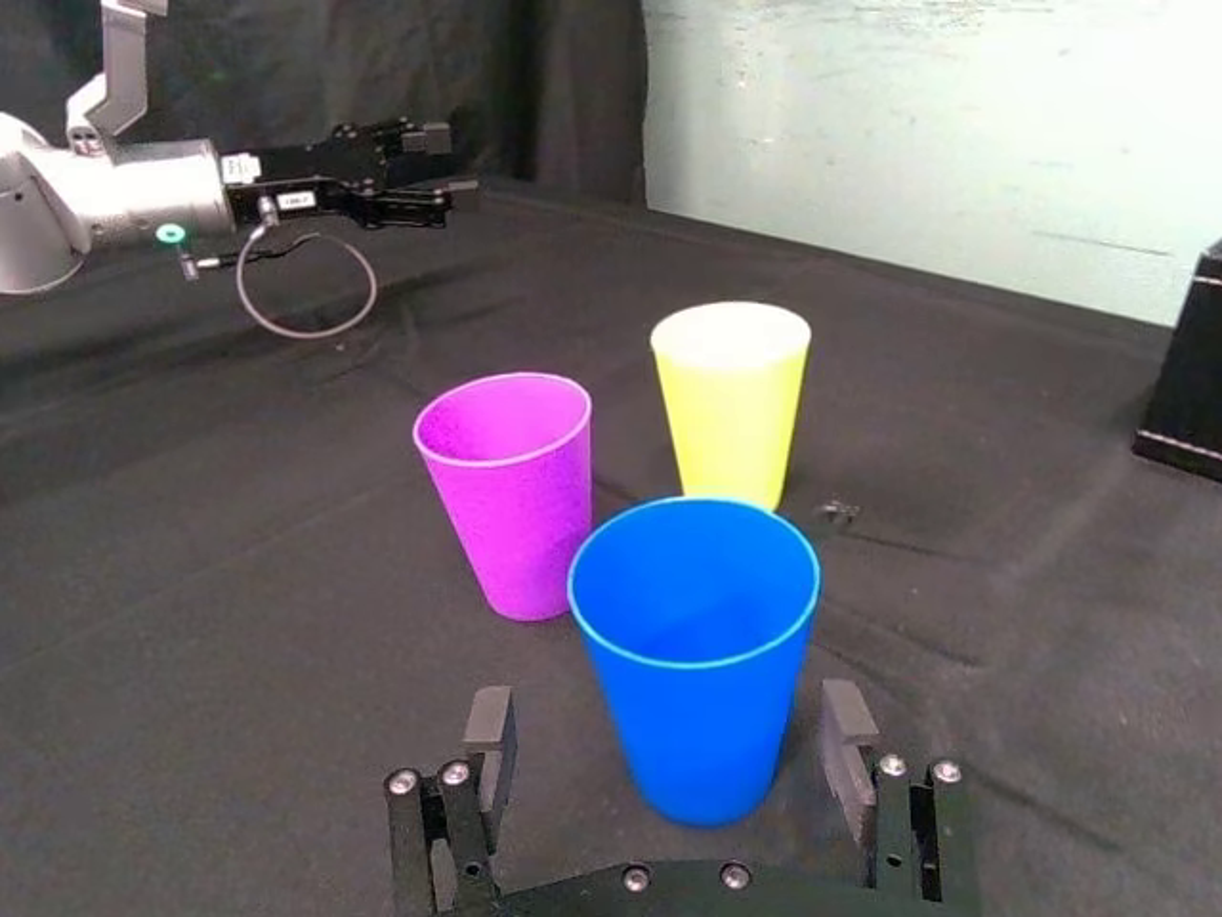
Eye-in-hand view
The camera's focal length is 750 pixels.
Along its longest axis, how long is the purple cup near (503, 440)?
A: 9.3 cm B: 38.2 cm C: 18.8 cm D: 77.4 cm
=> A: 9.3 cm
Not the length, the width: how wide is the purple cup near (503, 440)?
A: 5.3 cm B: 10.6 cm
=> A: 5.3 cm
